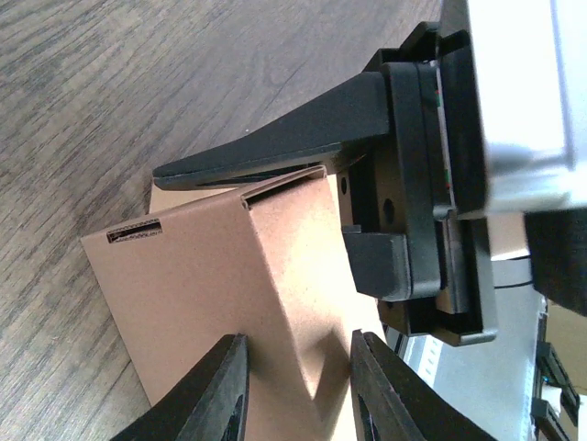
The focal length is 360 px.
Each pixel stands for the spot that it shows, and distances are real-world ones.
As the crow flies, the spot at pixel 476,366 to the spot at pixel 508,403 is 15.2 cm.
As the crow flies, the spot at pixel 541,338 to the spot at pixel 191,330 is 84.0 cm.
Out of the spot at pixel 476,366 and the spot at pixel 308,272, the one further from the camera is the spot at pixel 476,366.
The difference in camera distance, the spot at pixel 191,330 minus the spot at pixel 352,401, is 2.3 cm.
